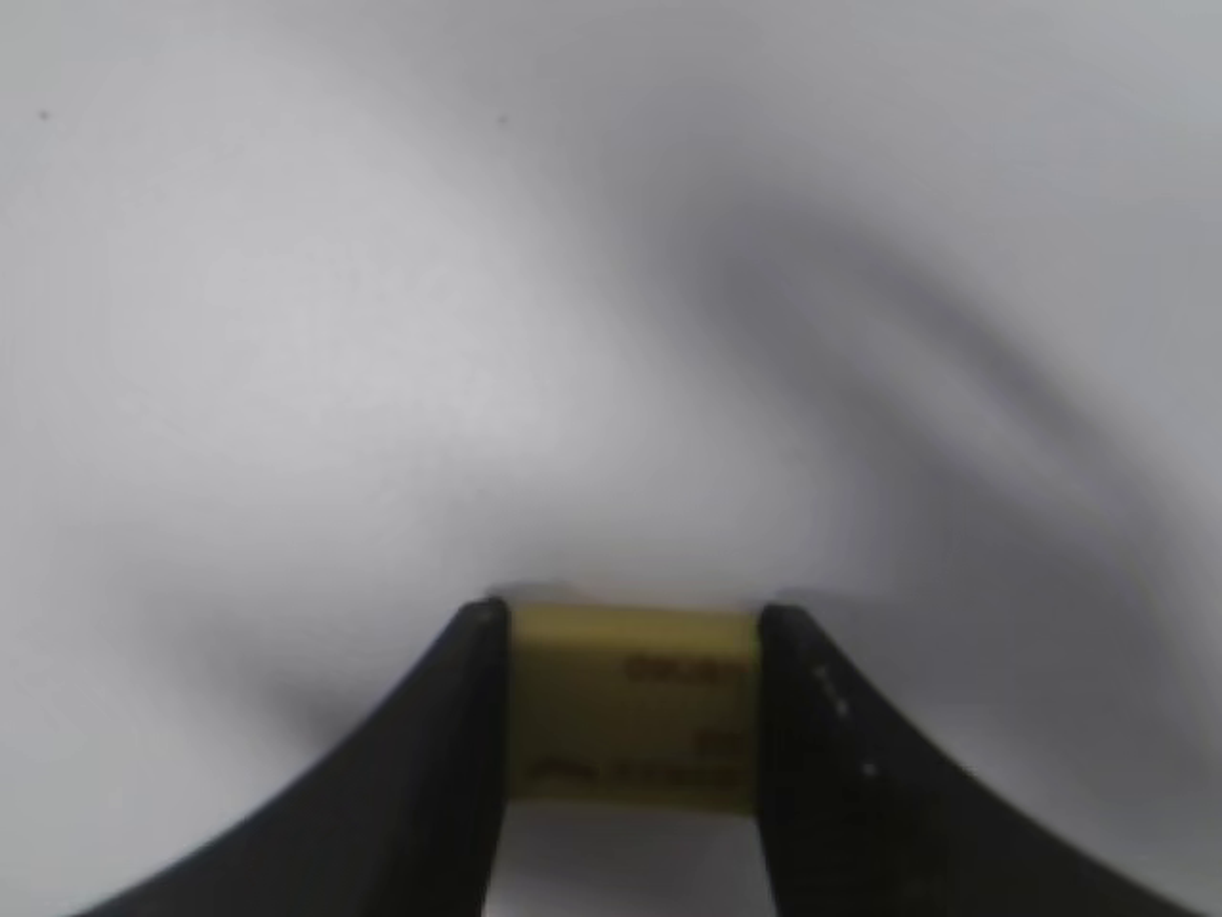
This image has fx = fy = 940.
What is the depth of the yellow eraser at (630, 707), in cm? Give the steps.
Actual size: about 2.3 cm
Endpoints: (626, 803), (636, 606)
Size in pixels = sqrt((636 - 626)^2 + (803 - 606)^2) = 197 px
Distance from the camera = focal length * actual size / size in pixels = 940 * 2.3 / 197 = 11.0 cm
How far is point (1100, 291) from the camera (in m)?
0.111
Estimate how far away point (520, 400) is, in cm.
11.3
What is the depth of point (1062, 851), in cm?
6.9
